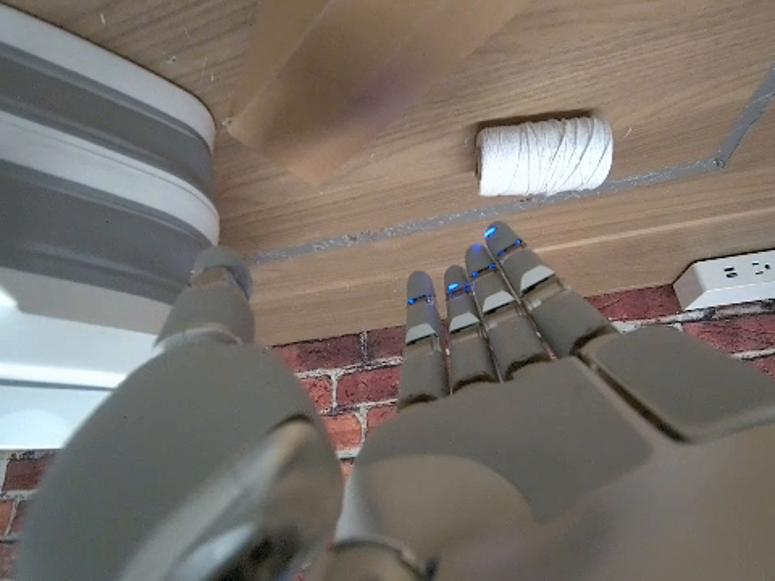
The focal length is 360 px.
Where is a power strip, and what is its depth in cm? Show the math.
Location: (759, 275)
Endpoints: (741, 256), (748, 300)
Apparent span = √((748 - 741)² + (300 - 256)²) = 45 px
True span ≈ 6.3 cm
Distance = focal length · true span / apparent span = 360 · 6.3 / 45 = 50.4 cm
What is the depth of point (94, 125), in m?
0.196
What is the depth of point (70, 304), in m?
0.149
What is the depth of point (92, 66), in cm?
21.3
